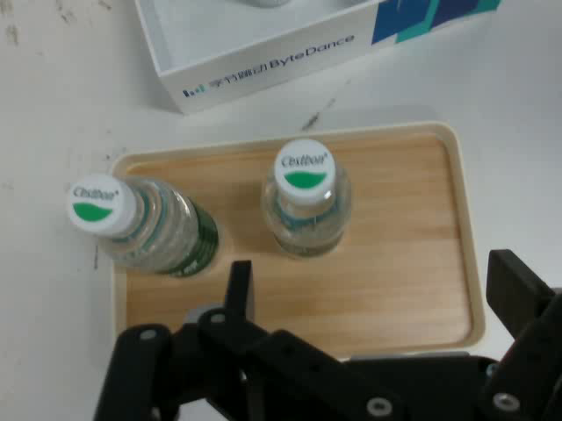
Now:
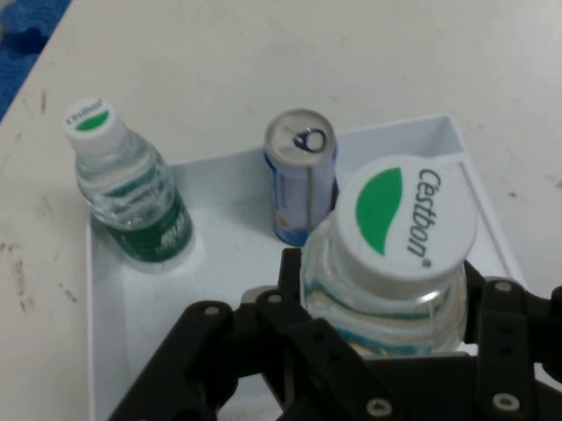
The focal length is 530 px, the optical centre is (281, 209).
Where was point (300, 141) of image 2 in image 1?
out of view
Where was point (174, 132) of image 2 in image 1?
out of view
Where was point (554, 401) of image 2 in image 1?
on the gripper
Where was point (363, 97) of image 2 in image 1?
out of view
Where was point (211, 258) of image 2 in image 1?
out of view
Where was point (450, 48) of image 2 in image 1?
out of view
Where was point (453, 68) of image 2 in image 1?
out of view
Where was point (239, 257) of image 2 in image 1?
out of view
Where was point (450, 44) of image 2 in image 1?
out of view
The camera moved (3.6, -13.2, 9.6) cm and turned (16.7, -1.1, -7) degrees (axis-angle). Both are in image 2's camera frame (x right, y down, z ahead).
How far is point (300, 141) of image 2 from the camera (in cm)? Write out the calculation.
Match in image 1: out of view, so can't triangulate
Depth by eye ≈ 35.7 cm
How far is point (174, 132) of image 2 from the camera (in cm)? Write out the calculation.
Match in image 1: out of view, so can't triangulate
Depth by eye ≈ 53.2 cm
